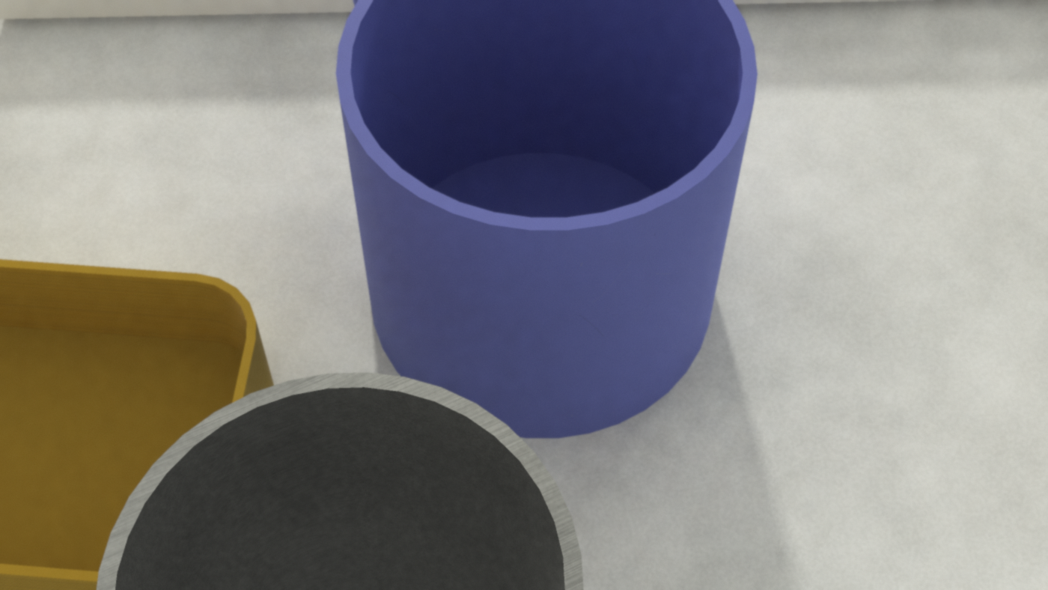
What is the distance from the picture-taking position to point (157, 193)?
0.391m

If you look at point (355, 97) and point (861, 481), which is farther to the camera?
point (861, 481)

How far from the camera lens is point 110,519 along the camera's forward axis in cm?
33.7

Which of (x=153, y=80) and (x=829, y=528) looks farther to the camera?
(x=153, y=80)

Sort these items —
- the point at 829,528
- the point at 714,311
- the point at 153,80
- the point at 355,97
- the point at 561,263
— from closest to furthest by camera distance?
the point at 561,263 → the point at 355,97 → the point at 829,528 → the point at 714,311 → the point at 153,80

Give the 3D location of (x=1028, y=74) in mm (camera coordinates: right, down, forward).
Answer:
(141, -62, 415)

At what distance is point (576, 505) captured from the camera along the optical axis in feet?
1.124

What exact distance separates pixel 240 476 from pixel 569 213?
0.472ft

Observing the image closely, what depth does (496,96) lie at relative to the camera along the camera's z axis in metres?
0.373

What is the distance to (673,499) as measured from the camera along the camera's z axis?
0.344m

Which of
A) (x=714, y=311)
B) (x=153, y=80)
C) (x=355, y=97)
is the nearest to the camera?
(x=355, y=97)

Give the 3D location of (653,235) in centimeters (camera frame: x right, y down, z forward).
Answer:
(2.5, -1.2, 29.2)

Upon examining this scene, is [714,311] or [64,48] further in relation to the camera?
[64,48]

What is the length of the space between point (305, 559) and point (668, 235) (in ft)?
0.317

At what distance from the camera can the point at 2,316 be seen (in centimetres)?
36.1

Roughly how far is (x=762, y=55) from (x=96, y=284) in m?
0.194

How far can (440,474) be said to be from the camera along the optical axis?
10.72 inches

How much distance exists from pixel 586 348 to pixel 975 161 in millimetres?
142

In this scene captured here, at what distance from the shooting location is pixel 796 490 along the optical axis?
34.5cm

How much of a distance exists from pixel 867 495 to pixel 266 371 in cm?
14.3

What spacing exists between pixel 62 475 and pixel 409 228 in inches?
4.32

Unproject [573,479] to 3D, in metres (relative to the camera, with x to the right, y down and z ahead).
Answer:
(0.011, 0.043, 0.346)

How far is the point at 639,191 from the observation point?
0.387 m
